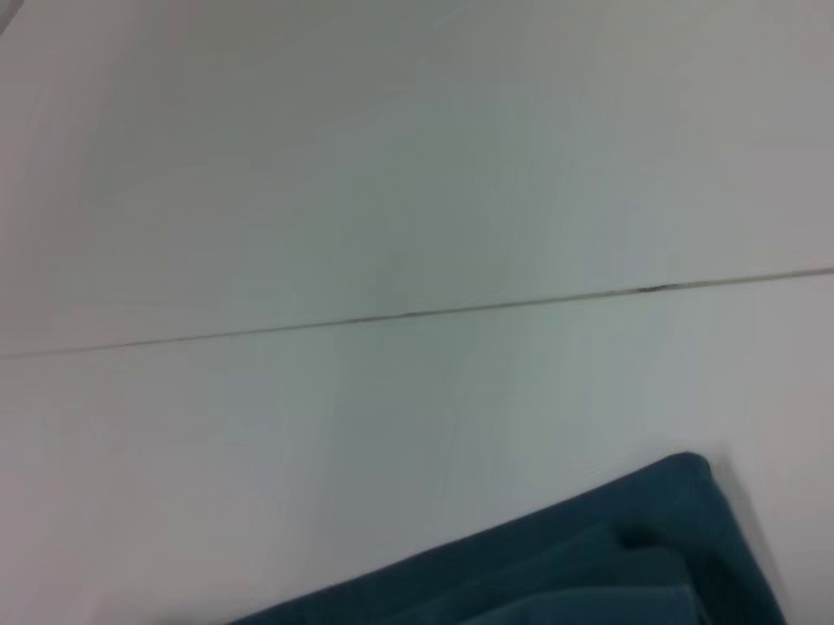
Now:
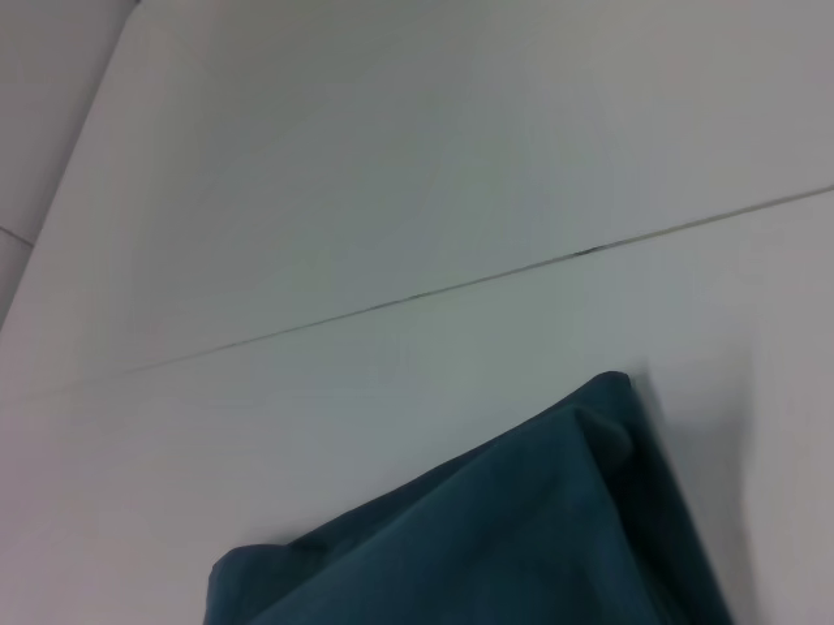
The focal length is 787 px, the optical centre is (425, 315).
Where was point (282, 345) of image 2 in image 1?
[221, 350]
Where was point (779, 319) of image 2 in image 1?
out of view
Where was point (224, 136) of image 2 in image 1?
[170, 94]
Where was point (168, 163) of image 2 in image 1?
[91, 115]
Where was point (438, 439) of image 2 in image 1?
[440, 504]
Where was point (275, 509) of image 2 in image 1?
[189, 568]
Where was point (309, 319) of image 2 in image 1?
[263, 323]
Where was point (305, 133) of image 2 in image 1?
[277, 105]
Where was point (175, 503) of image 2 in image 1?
[41, 537]
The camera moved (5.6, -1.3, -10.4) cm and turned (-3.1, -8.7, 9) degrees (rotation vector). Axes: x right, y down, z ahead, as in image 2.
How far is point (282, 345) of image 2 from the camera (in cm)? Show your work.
Same point in image 1: (221, 350)
Lens distortion: small
Corrected for the turn = (221, 350) rotated by (3.1, 8.7, -9) degrees = (349, 328)
Shift in x = 349 − 282 = 67 px
Pixels from centre = 349 − 425 = -76 px
Depth = (focal length × move right − pixels from centre × move ahead) ÷ shift = (787 × 5.6 − (-76) × (-10.4)) ÷ 67 = (4407.2 − 790.4) ÷ 67 = 3616.8 ÷ 67 = 54.0 cm
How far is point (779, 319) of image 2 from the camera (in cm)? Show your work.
Same point in image 1: out of view, so can't triangulate
Estimated depth ≈ 32.7 cm
